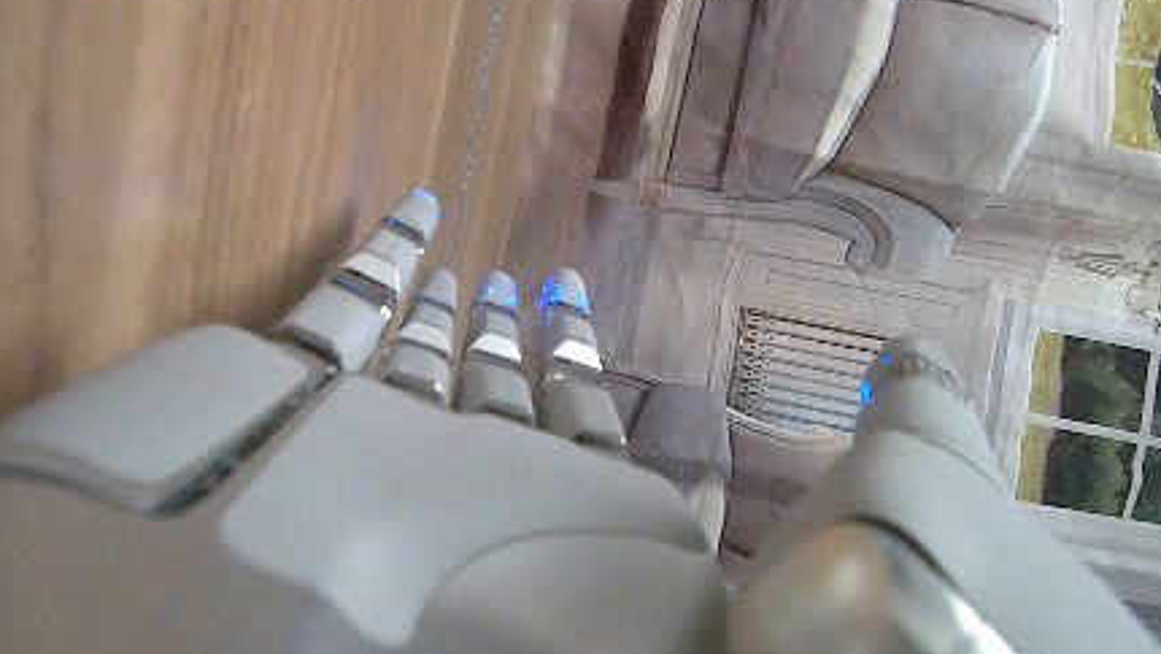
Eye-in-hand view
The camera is 3.1 inches above the work surface.
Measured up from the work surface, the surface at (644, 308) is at 6.0 inches.
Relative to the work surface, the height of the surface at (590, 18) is 1.4 inches.
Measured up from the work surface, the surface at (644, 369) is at 6.5 inches.
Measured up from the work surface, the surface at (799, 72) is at 9.2 inches.
